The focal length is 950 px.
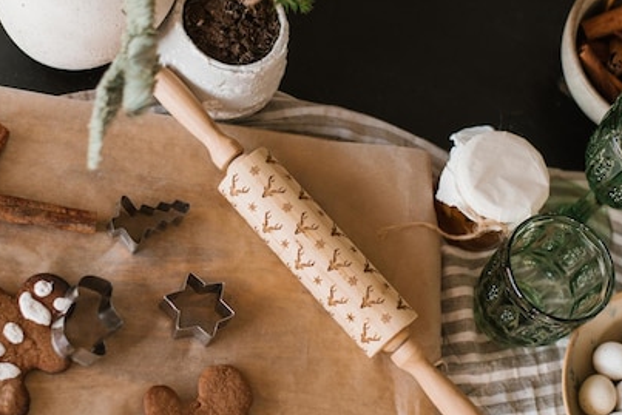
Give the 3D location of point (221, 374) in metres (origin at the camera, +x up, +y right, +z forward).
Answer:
(-0.16, -0.08, 0.88)

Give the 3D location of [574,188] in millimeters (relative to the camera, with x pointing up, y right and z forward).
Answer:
(21, 309, 1126)

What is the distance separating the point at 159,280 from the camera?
0.91 meters

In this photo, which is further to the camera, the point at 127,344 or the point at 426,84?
the point at 426,84

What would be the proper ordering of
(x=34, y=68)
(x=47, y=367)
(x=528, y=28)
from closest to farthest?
1. (x=47, y=367)
2. (x=34, y=68)
3. (x=528, y=28)

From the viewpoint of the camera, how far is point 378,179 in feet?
3.37

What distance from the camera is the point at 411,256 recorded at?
1008 millimetres

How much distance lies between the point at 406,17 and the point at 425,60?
58mm

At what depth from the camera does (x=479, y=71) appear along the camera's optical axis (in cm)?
116

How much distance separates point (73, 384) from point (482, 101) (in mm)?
589

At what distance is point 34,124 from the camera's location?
93 centimetres

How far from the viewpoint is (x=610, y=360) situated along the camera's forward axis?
1.00m

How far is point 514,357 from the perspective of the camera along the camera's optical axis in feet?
3.39

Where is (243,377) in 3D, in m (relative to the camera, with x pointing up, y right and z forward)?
(-0.16, -0.06, 0.89)

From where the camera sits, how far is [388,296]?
0.91 meters

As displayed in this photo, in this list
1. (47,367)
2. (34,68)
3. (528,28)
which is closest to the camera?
(47,367)

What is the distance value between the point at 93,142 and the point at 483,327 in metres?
0.56

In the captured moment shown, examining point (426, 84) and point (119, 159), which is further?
point (426, 84)

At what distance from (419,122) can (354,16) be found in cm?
15

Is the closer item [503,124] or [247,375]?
[247,375]

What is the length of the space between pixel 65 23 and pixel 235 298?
305mm

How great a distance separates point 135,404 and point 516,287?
384 millimetres

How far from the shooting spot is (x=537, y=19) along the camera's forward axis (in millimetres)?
1200
